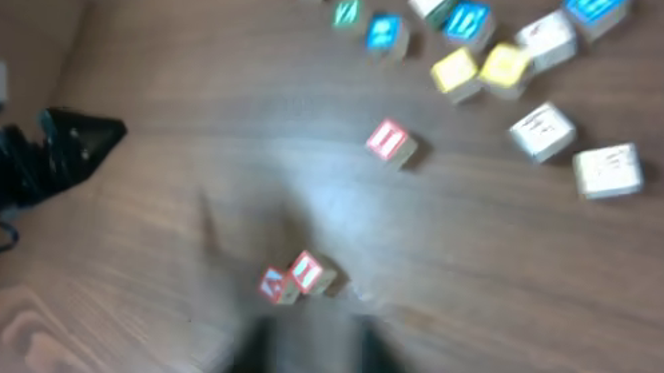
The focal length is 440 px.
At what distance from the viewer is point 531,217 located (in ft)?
1.15

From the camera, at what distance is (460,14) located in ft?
1.26

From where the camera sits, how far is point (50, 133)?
1.103 ft

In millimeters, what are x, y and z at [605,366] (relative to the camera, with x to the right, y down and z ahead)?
(188, 124, 306)

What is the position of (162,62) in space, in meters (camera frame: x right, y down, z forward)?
(-0.262, -0.192, 0.653)

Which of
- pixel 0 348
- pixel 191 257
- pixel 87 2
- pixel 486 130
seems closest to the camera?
pixel 486 130

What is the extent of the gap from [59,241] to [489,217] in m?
0.66

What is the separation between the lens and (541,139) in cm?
33.2

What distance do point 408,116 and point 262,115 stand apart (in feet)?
0.61

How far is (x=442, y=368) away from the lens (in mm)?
358

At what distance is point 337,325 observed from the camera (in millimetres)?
412

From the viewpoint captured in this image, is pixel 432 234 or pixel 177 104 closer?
pixel 432 234

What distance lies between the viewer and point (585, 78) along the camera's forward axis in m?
0.35

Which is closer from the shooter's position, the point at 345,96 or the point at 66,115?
the point at 66,115

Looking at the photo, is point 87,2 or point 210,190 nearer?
point 210,190

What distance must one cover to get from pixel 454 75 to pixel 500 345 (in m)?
0.22

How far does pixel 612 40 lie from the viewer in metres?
0.35

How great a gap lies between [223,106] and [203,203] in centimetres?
13.0

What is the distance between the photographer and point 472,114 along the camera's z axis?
392 millimetres

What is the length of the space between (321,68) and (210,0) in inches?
10.13

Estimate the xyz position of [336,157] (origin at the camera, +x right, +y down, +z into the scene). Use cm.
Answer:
(0.4, -3.1, 45.5)

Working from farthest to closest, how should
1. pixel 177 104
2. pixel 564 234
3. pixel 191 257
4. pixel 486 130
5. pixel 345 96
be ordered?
pixel 177 104
pixel 191 257
pixel 345 96
pixel 486 130
pixel 564 234

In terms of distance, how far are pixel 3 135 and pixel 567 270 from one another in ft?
1.45
